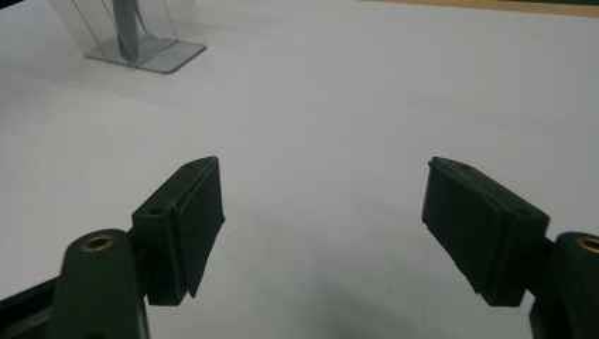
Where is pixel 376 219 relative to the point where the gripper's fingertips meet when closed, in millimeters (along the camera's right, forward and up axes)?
(30, 42, -19)

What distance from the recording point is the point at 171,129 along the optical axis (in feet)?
0.721

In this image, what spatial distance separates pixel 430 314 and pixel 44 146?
0.867ft

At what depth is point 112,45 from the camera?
28.1 cm

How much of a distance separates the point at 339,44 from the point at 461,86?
117 millimetres

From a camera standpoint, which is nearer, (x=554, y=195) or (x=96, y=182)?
(x=554, y=195)

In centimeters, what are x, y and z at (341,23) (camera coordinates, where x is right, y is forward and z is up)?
(4.4, 32.1, 15.3)

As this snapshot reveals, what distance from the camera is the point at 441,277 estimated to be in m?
0.131

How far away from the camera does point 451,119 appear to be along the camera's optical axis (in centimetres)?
20.0

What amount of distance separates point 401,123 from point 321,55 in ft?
0.371

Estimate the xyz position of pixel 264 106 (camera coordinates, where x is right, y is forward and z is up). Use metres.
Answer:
(-0.025, 0.229, 0.047)

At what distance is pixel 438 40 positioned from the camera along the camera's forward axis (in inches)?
10.85

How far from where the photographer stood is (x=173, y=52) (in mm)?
279

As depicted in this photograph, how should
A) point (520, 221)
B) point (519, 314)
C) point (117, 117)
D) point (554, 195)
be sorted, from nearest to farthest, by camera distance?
point (520, 221), point (519, 314), point (554, 195), point (117, 117)

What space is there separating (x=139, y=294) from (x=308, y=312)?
0.287 ft

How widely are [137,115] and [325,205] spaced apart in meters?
0.168

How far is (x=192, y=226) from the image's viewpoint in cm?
7.8

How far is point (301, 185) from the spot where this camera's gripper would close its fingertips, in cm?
6.1

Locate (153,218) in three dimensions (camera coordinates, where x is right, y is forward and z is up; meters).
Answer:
(-0.032, 0.067, -0.011)

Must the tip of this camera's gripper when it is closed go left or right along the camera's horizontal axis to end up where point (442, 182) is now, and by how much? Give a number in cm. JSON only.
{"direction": "right", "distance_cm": 3.4}

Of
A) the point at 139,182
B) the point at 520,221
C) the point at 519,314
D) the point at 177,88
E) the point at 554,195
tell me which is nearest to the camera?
the point at 520,221

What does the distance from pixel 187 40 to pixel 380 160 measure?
0.214m

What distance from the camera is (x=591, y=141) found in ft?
0.573

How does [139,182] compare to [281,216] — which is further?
[139,182]

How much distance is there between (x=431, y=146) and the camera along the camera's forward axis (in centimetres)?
18.5

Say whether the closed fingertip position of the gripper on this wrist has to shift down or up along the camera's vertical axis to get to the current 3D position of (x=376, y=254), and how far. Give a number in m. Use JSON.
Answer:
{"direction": "down", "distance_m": 0.033}
